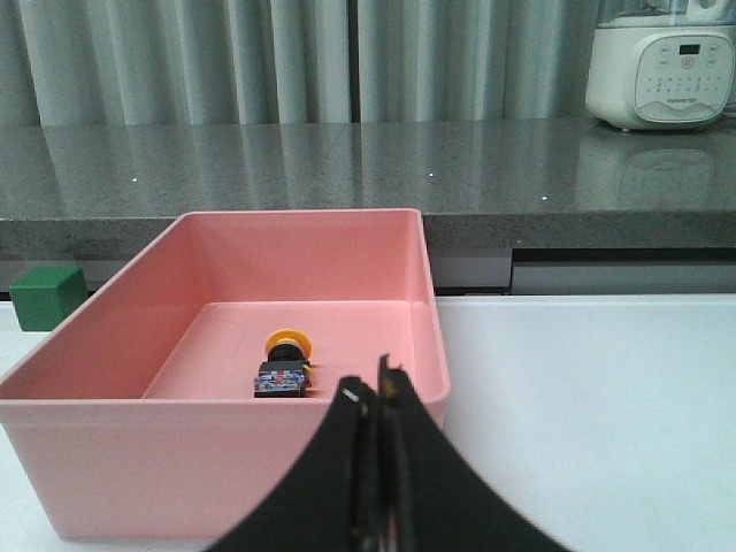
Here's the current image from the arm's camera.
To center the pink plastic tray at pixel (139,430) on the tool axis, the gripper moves 118mm to the left and 110mm down.
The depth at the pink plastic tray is 289mm.
